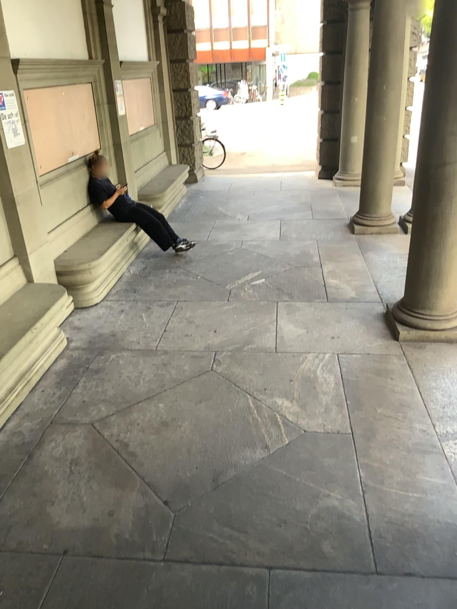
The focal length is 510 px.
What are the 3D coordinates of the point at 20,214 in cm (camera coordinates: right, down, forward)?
(-171, -74, 419)

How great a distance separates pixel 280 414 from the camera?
3422mm

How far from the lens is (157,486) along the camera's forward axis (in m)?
2.85

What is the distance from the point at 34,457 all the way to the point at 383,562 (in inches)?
80.6

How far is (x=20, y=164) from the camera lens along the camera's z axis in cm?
412

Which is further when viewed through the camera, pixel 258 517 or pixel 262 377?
pixel 262 377

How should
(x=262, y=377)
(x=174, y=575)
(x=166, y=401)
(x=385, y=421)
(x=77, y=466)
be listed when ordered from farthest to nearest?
(x=262, y=377), (x=166, y=401), (x=385, y=421), (x=77, y=466), (x=174, y=575)

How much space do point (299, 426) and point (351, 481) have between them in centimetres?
55

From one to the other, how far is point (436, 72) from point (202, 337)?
2.72 meters

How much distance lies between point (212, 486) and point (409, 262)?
2.41 meters

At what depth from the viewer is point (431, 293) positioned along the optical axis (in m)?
4.09

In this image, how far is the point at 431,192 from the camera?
382 cm

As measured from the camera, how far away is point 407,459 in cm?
297

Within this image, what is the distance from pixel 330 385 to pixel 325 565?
152 cm

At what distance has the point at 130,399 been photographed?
3.63m

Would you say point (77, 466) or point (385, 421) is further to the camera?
point (385, 421)

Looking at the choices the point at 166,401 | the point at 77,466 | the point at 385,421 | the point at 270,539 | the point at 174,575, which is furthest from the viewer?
the point at 166,401

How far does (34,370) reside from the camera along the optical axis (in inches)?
145

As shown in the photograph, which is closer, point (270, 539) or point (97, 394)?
point (270, 539)

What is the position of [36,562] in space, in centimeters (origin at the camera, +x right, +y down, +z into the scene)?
(-90, 122, 243)

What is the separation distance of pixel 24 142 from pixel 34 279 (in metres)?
1.15

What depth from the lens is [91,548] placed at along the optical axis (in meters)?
2.49

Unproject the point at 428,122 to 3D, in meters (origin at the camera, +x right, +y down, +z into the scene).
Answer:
(1.46, -1.32, 3.71)
